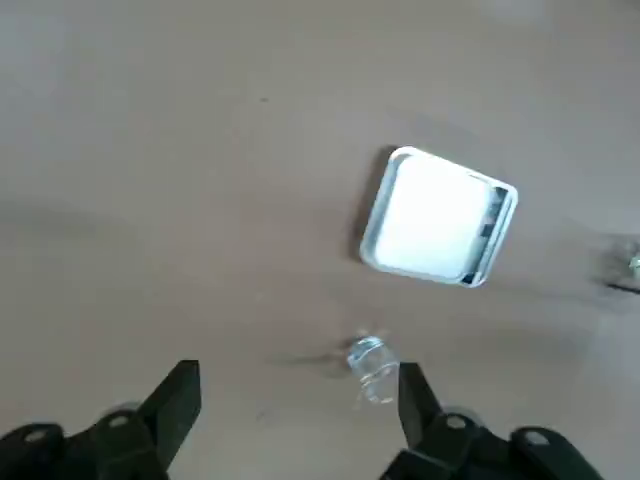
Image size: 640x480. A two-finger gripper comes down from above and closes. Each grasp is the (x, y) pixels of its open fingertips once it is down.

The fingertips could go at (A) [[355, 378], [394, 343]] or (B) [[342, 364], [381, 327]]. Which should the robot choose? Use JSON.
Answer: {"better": "A", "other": "slips"}

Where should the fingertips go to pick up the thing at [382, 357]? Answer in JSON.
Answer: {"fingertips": [[355, 379], [397, 346]]}

